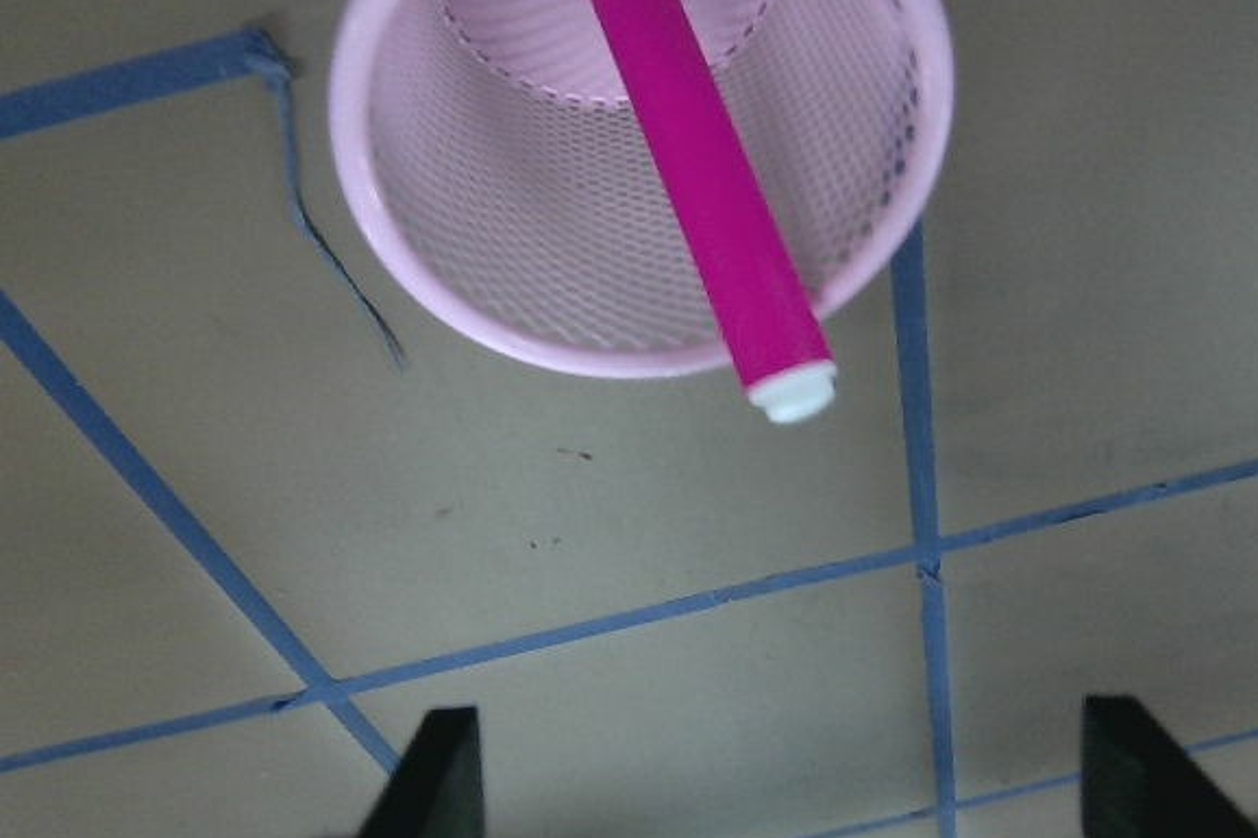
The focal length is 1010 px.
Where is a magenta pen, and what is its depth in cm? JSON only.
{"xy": [686, 144], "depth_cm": 15.9}
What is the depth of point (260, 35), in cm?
22.6
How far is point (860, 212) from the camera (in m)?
0.171
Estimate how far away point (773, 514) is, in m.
0.362
